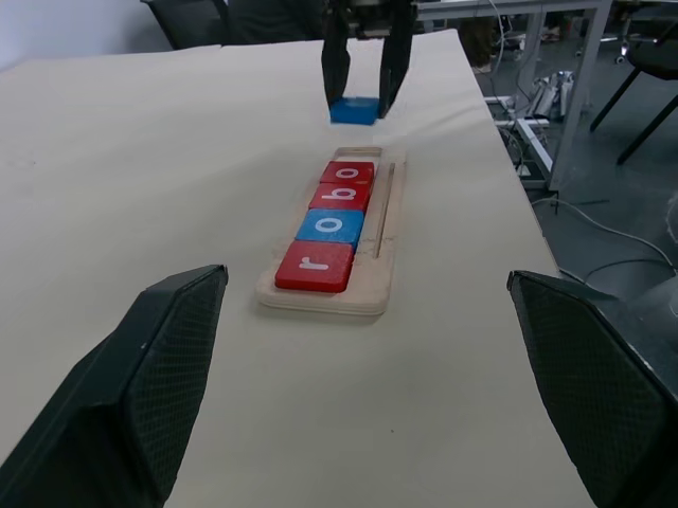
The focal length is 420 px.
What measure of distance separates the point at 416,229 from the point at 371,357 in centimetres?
9.0

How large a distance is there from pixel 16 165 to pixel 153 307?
0.38m

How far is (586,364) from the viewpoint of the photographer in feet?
0.23

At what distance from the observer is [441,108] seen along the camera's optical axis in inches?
14.38

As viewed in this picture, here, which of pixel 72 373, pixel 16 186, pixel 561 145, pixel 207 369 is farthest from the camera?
pixel 561 145

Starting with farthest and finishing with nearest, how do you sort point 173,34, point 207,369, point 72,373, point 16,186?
point 173,34 → point 16,186 → point 207,369 → point 72,373

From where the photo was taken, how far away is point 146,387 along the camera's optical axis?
0.06m

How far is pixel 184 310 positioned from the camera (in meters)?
0.08

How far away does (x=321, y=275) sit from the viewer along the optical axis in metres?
0.18

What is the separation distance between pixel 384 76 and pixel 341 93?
0.119ft

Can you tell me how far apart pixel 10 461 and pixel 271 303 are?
0.425 ft

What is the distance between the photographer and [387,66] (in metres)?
0.29

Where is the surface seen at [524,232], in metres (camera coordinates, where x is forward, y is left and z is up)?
(0.215, -0.096, 0.014)

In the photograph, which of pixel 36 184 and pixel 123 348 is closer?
pixel 123 348

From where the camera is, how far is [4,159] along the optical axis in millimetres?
360

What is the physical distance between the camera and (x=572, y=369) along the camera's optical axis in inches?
3.00

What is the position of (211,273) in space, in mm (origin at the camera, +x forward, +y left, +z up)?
(93, 29, -3)

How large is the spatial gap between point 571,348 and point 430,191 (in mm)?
189

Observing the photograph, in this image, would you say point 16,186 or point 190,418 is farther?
point 16,186

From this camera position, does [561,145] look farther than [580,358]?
Yes

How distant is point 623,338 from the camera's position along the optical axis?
0.06 m

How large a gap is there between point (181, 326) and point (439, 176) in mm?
227

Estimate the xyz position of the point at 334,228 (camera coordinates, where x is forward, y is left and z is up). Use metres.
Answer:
(0.208, 0.003, 0.015)
